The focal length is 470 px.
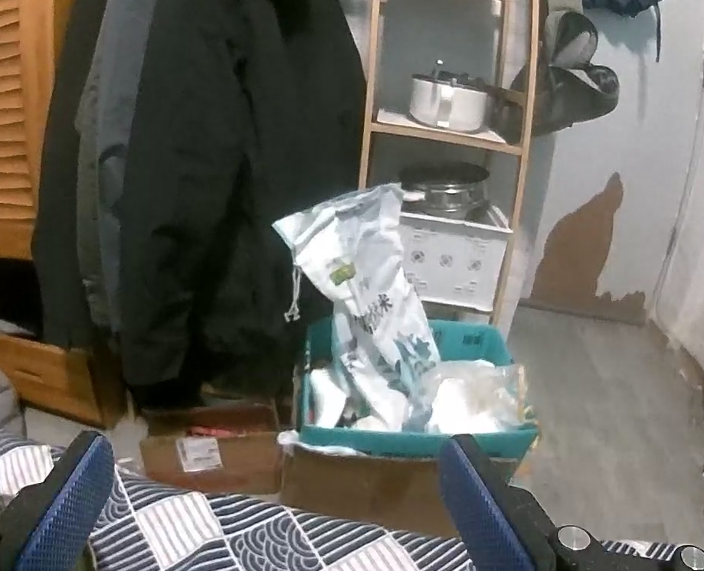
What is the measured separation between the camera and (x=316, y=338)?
781 mm

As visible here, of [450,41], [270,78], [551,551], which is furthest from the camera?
[450,41]

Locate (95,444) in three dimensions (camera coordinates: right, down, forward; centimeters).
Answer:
(-5.8, 3.7, 9.3)

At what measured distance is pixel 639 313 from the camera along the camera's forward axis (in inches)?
69.48

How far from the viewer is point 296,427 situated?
0.657m

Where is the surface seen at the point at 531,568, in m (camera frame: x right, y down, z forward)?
(0.033, 0.048, 0.067)

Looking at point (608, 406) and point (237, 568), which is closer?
point (237, 568)

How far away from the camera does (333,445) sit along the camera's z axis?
0.616 m

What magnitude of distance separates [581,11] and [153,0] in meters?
0.770

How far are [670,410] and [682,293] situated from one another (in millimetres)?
543

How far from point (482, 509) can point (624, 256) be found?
192.0 centimetres

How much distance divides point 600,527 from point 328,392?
2.496ft

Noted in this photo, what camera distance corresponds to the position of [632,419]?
1245mm

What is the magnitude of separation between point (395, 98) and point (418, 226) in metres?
0.373

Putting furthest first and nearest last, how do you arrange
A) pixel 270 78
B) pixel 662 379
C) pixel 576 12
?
pixel 662 379 > pixel 576 12 > pixel 270 78

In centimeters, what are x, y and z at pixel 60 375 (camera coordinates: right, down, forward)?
(-62.8, 19.2, 87.1)

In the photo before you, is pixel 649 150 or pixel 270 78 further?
pixel 649 150

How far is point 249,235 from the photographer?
69.3 cm

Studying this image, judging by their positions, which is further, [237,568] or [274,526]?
[274,526]

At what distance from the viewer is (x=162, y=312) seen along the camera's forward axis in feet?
2.141

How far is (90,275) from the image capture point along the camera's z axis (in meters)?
0.665

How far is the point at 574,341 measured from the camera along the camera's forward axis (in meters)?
1.609

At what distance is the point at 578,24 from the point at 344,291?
69.8 centimetres
